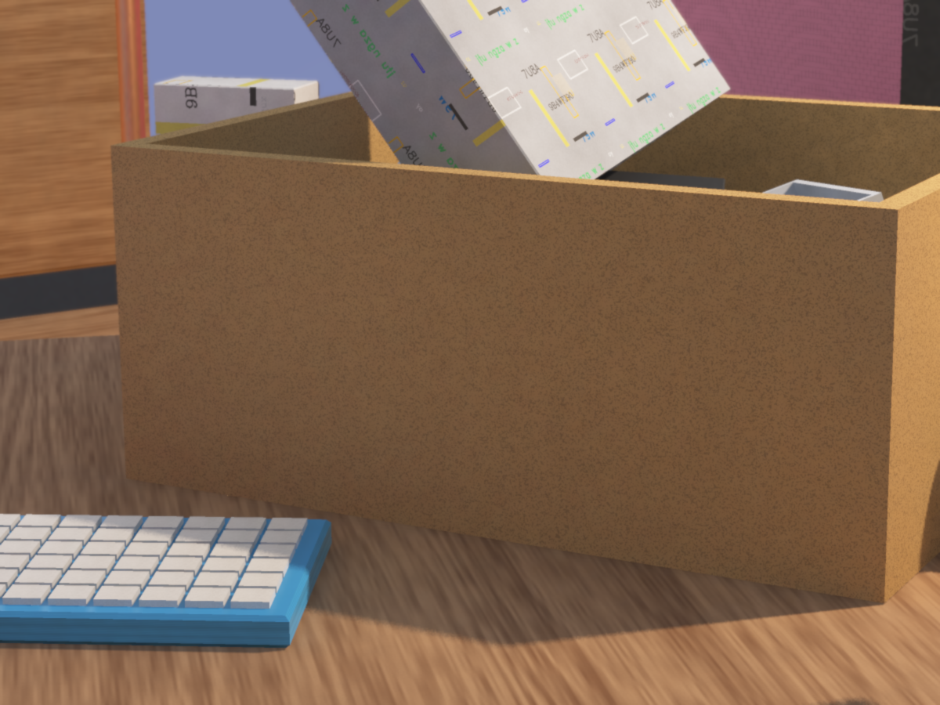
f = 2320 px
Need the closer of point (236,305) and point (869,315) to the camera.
point (869,315)
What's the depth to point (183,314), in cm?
about 113.6cm
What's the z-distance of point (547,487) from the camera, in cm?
about 105.6cm
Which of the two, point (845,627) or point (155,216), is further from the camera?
point (155,216)
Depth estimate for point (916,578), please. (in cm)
about 102.0cm
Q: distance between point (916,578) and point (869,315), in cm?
about 13.2cm
